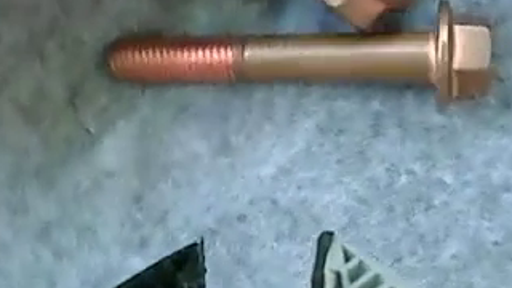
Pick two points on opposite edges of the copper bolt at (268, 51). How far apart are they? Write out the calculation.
True size: about 8.1 cm
Edges: (108, 51), (490, 51)
Apparent size = 490 - 108 = 382 px
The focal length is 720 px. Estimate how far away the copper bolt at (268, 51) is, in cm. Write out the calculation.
Depth = focal length * true size / apparent size = 720 * 8.1 / 382 = 15.3 cm
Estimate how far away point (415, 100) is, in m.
0.153
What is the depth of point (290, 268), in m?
0.170
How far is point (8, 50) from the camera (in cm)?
17.4
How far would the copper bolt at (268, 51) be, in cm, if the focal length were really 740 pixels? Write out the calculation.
Depth = focal length * true size / apparent size = 740 * 8.1 / 382 = 15.7 cm
